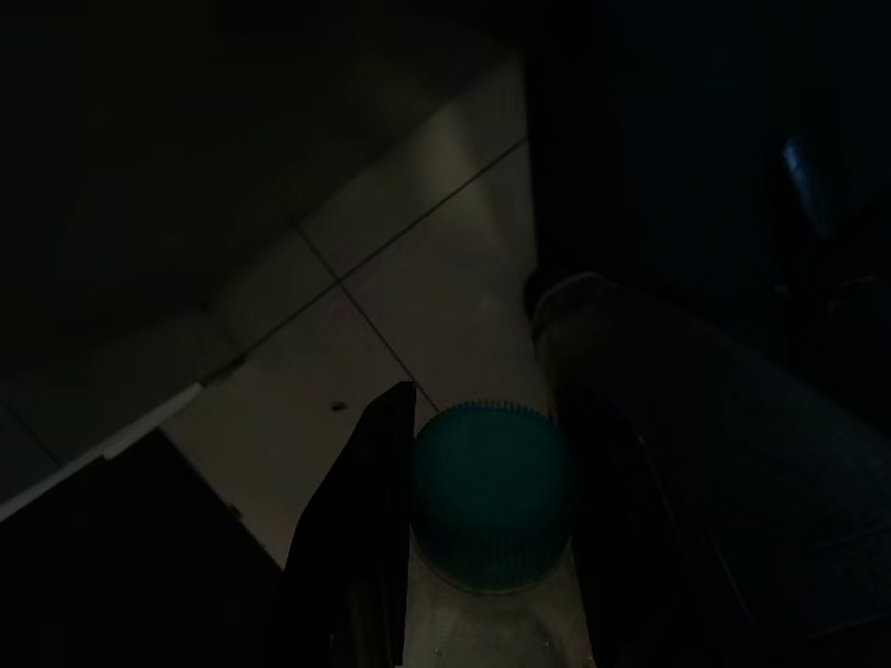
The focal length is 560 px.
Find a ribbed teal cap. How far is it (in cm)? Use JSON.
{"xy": [490, 462], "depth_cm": 8.8}
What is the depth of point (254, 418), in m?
0.656
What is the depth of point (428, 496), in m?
0.087
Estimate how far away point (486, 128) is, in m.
0.563
